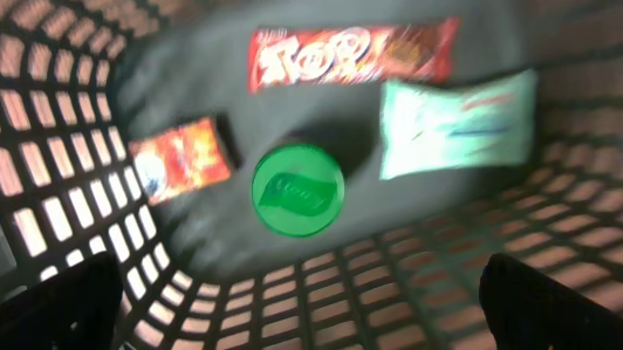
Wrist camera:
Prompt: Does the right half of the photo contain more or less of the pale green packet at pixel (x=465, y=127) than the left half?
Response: more

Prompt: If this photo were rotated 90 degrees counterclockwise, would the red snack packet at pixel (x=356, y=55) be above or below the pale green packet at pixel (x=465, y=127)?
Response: below

